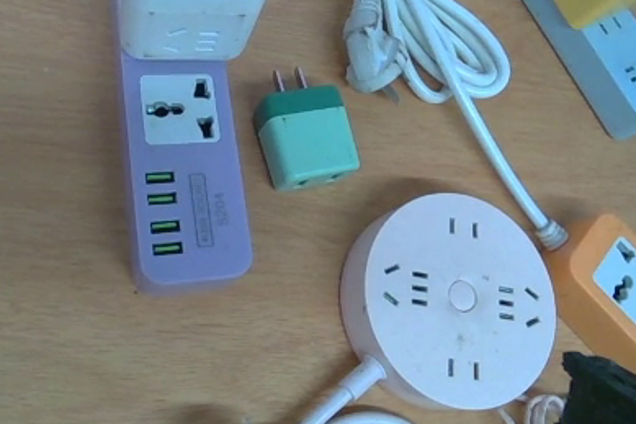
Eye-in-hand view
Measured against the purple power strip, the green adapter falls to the right in the image.
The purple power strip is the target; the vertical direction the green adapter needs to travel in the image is down.
